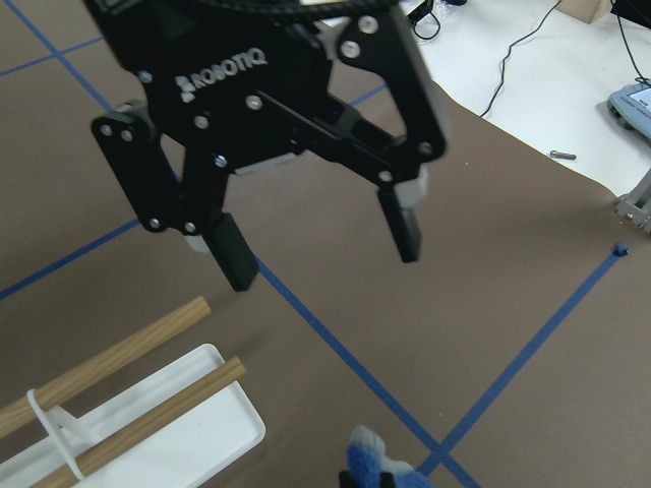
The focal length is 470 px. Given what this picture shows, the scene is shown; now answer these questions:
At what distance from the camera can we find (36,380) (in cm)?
44.4

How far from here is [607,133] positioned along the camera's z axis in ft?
2.725

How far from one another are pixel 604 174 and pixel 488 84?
0.284 metres

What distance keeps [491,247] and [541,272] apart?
0.195 ft

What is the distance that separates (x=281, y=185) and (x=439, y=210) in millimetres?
200

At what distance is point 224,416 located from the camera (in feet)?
1.391

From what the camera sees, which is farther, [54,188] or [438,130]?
[54,188]

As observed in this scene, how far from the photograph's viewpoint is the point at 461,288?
0.508 m

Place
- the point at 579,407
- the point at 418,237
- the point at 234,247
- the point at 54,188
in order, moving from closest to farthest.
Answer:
the point at 418,237 → the point at 234,247 → the point at 579,407 → the point at 54,188

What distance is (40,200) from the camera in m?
0.580

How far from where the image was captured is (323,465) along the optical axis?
0.398 meters

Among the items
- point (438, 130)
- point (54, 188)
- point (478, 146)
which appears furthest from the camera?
point (478, 146)

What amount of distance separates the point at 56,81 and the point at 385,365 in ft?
2.156

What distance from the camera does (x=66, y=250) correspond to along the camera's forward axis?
1.761ft

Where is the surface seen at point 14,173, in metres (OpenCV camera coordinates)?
(-0.404, -0.090, 0.607)

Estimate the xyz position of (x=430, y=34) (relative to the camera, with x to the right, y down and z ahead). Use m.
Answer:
(0.228, -0.457, 1.030)

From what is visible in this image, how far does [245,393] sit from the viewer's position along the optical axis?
0.435 metres

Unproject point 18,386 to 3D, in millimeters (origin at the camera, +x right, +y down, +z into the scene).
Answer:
(-289, 136, 440)

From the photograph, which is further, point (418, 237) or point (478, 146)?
point (478, 146)

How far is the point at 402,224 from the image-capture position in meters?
0.224

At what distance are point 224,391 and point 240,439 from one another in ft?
0.152

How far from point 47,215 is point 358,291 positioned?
386 mm

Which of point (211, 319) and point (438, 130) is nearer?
point (438, 130)
